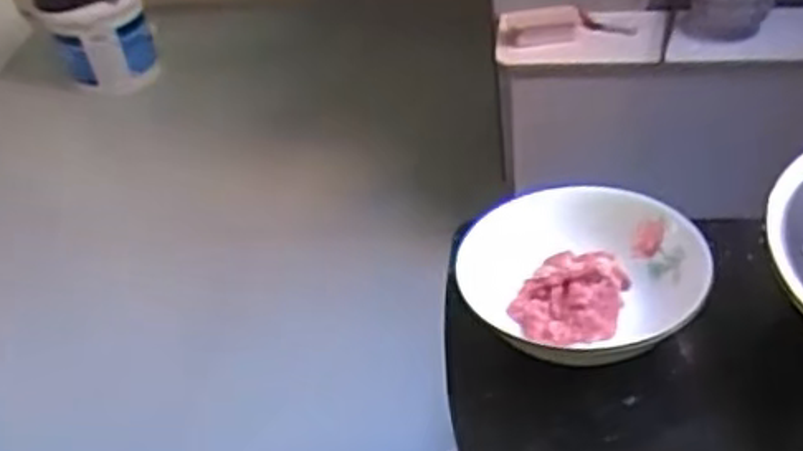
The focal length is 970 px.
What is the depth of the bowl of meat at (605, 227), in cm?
68.9
